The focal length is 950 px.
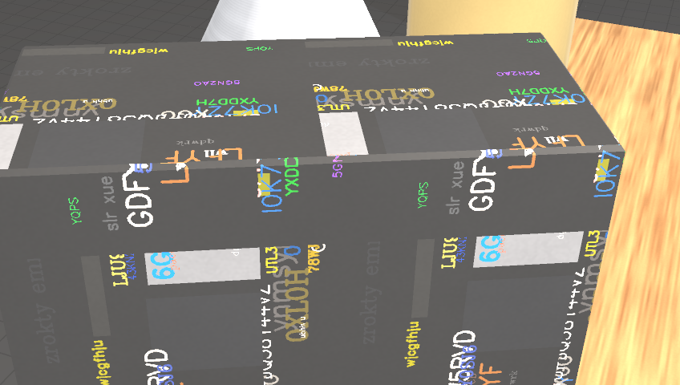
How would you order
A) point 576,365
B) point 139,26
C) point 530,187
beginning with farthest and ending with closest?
point 139,26
point 576,365
point 530,187

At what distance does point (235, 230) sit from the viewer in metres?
0.14

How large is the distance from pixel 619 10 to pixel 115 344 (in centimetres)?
241.1

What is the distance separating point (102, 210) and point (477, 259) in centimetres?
5.9

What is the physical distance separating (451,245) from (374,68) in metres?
0.04

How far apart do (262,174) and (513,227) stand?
4.1 cm

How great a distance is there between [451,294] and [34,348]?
6.8 centimetres

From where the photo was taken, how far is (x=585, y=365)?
347 millimetres

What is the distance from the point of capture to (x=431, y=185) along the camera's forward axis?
0.14 meters

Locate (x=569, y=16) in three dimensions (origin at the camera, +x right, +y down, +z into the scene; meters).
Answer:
(0.066, -0.051, 0.275)

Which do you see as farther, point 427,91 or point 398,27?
point 398,27

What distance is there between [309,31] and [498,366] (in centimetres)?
8.2

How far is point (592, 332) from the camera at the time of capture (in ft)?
1.19

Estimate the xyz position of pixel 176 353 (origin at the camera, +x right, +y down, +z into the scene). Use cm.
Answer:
(-2.7, 2.6, 15.6)

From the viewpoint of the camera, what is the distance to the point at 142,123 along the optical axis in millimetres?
147

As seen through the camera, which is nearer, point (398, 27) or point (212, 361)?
point (212, 361)

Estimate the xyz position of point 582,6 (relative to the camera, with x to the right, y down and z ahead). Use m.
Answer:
(0.617, -0.472, 2.414)

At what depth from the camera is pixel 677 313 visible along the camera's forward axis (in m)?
0.37

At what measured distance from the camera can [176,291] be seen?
0.490 feet

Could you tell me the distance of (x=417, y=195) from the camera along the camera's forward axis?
14.5 cm

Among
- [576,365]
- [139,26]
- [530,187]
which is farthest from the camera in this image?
[139,26]

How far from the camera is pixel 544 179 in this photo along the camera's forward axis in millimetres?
146
